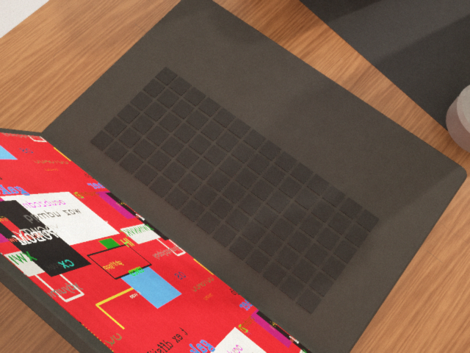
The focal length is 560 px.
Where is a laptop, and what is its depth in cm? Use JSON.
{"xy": [214, 200], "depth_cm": 52.0}
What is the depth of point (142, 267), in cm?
40.7
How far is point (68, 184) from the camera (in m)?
0.463
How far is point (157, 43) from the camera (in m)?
0.584
